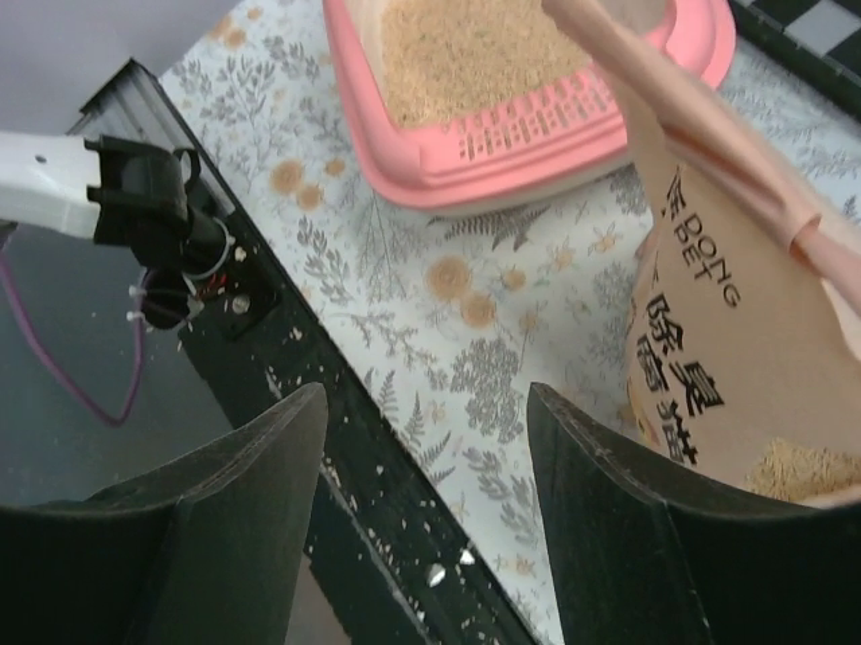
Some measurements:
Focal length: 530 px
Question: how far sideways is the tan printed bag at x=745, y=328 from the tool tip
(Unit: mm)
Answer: For the tan printed bag at x=745, y=328: 98 mm right.

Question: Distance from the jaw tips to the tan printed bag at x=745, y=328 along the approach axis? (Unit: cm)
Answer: 2.2 cm ahead.

